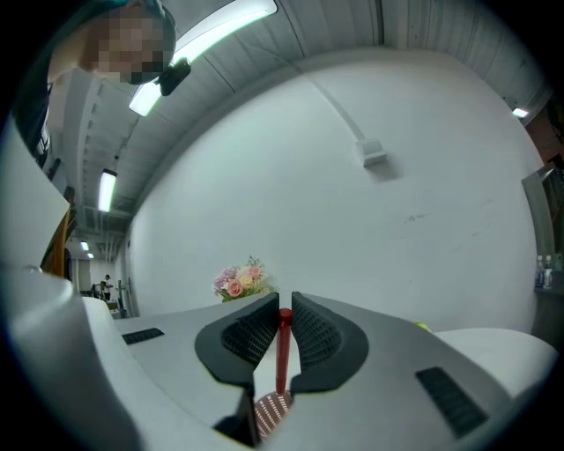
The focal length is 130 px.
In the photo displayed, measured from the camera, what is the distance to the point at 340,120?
1.630ft

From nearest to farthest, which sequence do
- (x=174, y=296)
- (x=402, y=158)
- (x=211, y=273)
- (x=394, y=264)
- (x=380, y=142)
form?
(x=394, y=264)
(x=402, y=158)
(x=380, y=142)
(x=211, y=273)
(x=174, y=296)

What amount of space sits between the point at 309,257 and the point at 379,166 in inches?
16.85

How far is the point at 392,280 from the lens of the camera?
1.111 feet

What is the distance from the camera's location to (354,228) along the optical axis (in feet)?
1.362

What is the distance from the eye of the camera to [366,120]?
1.481ft

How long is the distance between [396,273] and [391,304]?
0.103m

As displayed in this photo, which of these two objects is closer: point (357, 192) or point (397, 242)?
point (397, 242)

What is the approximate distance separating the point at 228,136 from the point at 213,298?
0.995 metres

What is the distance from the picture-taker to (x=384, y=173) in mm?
400

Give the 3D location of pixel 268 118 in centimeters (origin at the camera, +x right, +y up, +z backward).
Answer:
(-9.5, 63.8, -66.7)

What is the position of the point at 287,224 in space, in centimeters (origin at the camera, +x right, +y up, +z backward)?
(1.3, 0.5, -50.7)

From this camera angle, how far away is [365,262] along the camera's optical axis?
384 millimetres

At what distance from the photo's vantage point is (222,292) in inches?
14.94

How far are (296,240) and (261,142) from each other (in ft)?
1.821

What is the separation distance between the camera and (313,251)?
1.489 ft

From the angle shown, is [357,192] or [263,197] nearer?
[357,192]
